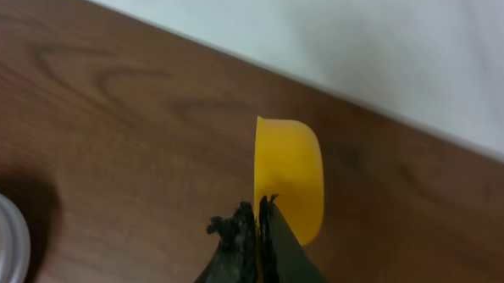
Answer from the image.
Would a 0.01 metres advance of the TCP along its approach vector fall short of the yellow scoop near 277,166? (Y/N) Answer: Y
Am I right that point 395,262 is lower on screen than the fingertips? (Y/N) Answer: Y
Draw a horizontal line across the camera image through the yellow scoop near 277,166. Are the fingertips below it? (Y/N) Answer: Y
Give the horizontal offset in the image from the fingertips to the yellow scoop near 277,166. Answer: right by 1.1 centimetres
